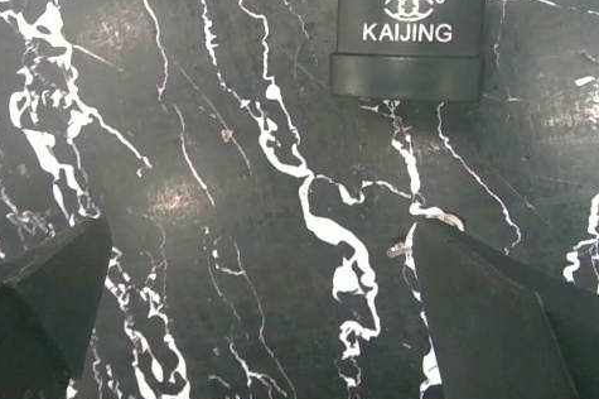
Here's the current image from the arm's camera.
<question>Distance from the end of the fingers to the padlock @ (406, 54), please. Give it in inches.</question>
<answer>3.6 inches</answer>
